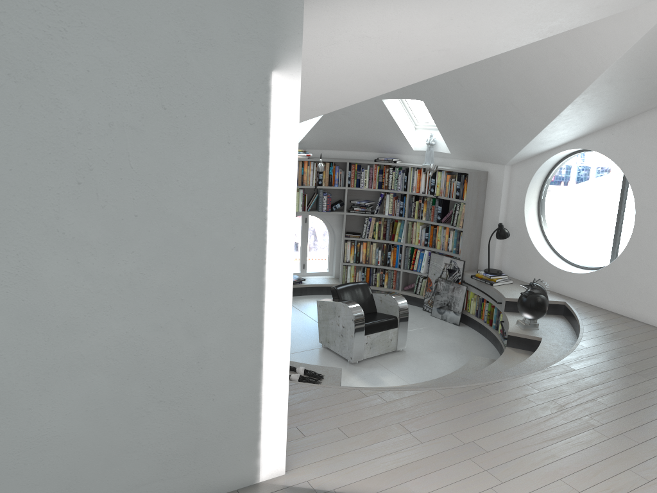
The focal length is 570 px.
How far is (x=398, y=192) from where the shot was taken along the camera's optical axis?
823cm

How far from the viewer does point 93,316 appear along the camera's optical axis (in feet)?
8.23

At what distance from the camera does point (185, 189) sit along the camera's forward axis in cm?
261

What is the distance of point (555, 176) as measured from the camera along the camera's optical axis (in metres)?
35.2

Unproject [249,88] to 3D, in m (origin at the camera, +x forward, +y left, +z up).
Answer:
(2.67, 0.37, 0.66)

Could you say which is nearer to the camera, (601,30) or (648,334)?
(601,30)

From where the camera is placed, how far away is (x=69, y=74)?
2.27 m

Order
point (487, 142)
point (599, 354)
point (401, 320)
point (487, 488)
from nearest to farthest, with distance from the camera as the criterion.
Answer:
point (487, 488), point (599, 354), point (401, 320), point (487, 142)

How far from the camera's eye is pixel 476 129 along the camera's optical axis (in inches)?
272

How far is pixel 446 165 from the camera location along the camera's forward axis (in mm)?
8168

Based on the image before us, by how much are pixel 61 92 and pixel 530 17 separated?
8.70 ft

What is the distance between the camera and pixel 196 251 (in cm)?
270

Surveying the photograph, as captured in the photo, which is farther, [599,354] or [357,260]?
[357,260]

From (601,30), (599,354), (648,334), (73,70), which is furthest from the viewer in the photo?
(648,334)

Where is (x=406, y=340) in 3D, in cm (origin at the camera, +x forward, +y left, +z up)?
(673, -92, -131)

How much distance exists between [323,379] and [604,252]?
887 inches

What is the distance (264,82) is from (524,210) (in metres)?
5.47

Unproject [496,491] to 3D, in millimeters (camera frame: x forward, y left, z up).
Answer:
(3183, -943, -1466)

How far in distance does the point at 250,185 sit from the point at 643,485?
284 cm

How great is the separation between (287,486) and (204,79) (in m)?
2.19

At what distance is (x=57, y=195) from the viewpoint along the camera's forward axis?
2.34 m

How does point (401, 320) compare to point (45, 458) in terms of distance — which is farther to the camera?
point (401, 320)

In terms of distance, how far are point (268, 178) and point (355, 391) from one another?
2109mm
